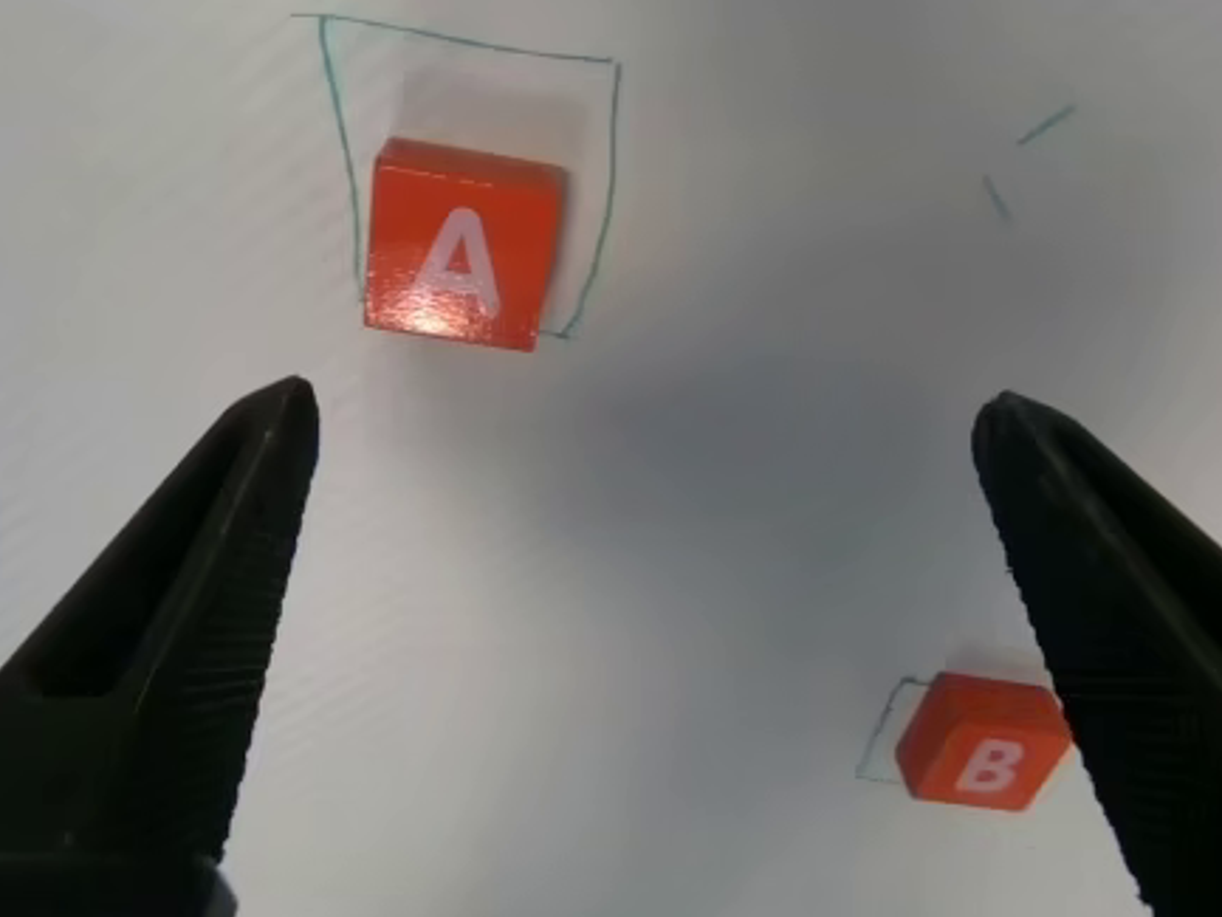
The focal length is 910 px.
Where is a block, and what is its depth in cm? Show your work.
Pixel: (467, 204)
Edges: (370, 230), (554, 259)
Span in pixels = √((554 - 370)² + (259 - 230)²) = 186 px
Actual span ≈ 3.0 cm
Distance from the camera = focal length · actual span / span in pixels = 910 · 3.0 / 186 = 14.7 cm
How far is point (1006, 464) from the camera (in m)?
0.114
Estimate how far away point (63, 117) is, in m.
0.152
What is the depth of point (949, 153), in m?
0.156
